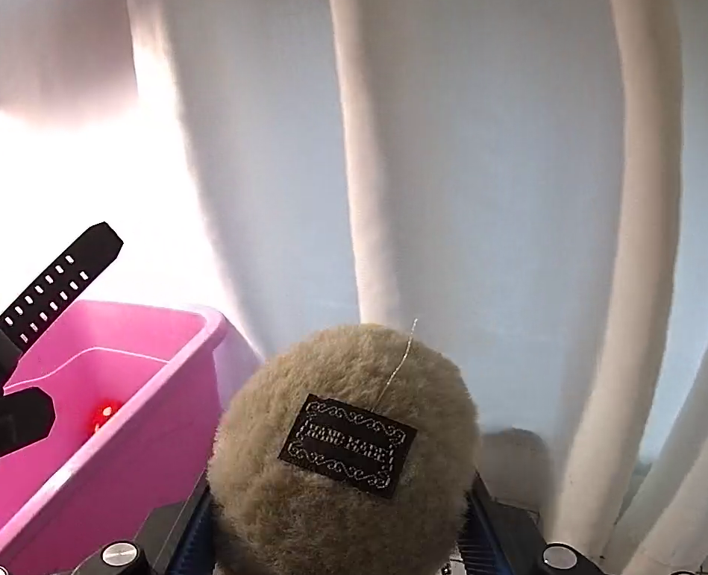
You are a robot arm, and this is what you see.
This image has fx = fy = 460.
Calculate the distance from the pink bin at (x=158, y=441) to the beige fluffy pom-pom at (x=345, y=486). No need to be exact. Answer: roughly 287 mm
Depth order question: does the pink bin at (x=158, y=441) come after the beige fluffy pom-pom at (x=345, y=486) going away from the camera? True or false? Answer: true
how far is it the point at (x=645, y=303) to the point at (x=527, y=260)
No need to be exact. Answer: roughly 118 mm
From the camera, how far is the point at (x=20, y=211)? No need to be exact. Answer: roughly 392 mm
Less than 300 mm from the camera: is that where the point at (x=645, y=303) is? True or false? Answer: true
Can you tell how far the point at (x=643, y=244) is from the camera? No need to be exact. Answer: roughly 195 mm
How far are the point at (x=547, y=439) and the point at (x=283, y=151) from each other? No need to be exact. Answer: roughly 326 mm
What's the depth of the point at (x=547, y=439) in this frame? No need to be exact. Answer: roughly 360 mm
